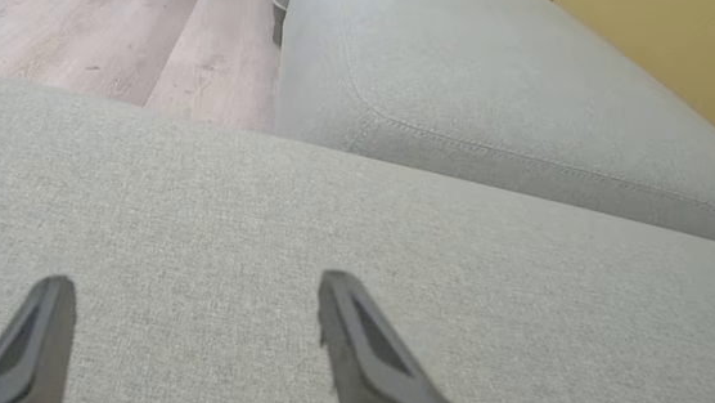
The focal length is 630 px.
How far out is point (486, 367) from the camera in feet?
0.994

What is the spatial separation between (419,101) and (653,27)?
0.768m

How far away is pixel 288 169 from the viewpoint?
16.63 inches

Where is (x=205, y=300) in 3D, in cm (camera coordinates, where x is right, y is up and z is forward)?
(-6.8, -4.5, 27.6)

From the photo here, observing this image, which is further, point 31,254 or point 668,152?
point 668,152

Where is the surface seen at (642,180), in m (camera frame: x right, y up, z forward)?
(0.290, 0.020, 0.749)

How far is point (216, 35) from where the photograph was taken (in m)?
1.803

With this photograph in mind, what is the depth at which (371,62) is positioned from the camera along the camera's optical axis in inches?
31.38

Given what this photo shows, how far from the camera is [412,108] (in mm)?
714

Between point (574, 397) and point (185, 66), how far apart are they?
141.3 cm

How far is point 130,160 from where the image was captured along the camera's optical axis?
0.368 meters

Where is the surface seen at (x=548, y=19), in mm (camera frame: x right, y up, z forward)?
(328, 323, 1254)

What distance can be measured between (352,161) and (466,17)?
65.4cm

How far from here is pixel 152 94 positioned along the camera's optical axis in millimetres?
1342

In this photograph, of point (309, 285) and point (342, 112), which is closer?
point (309, 285)

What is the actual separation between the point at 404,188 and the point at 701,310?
0.608 ft

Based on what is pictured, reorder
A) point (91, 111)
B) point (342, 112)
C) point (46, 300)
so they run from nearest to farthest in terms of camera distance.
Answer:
point (46, 300) → point (91, 111) → point (342, 112)

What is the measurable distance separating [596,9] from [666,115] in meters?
0.692

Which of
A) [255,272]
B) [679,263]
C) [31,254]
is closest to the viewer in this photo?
[31,254]

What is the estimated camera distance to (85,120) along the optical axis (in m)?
0.405

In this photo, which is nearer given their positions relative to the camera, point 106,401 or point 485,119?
point 106,401

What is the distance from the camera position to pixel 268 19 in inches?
82.59

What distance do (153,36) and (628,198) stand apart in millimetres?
1305
